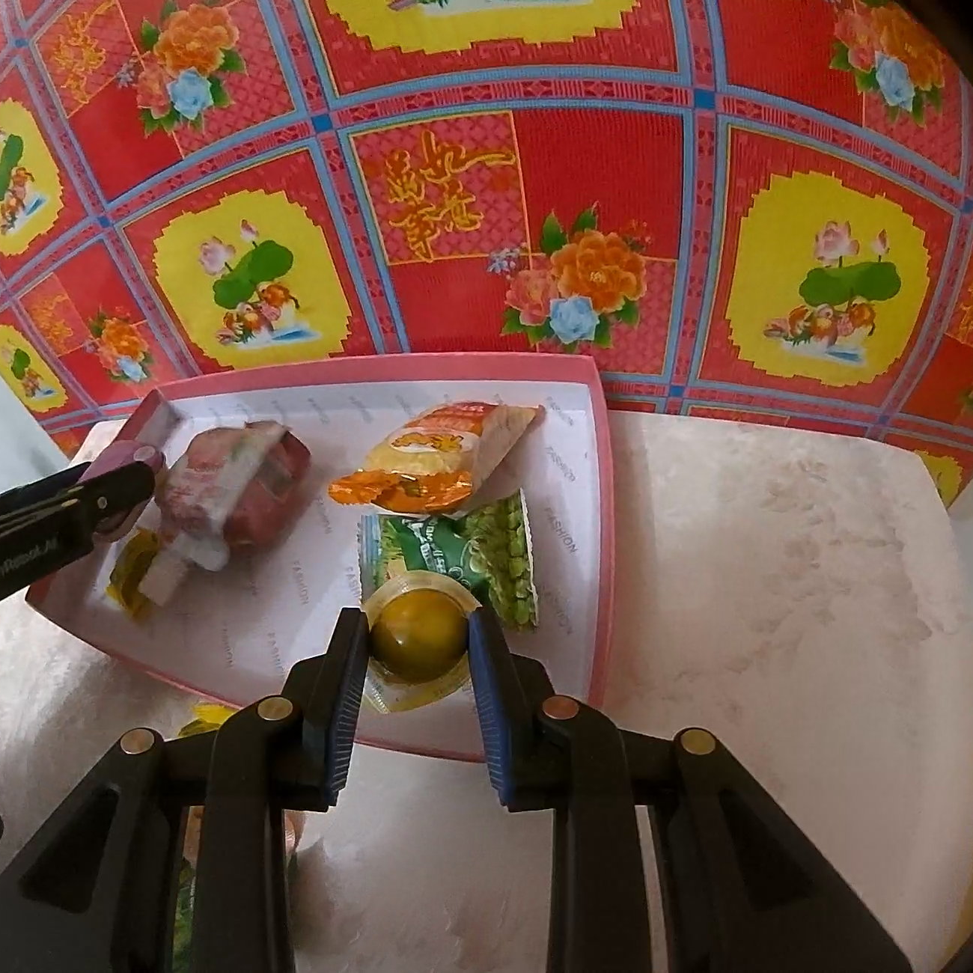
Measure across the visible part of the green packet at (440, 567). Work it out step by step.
Physical size ≈ 6.2 cm
Edges: (361, 575), (532, 559)
Size in pixels = √((532 − 361)² + (575 − 559)²) = 172 px
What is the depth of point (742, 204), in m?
0.119
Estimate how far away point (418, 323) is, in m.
0.215
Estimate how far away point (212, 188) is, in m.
0.165
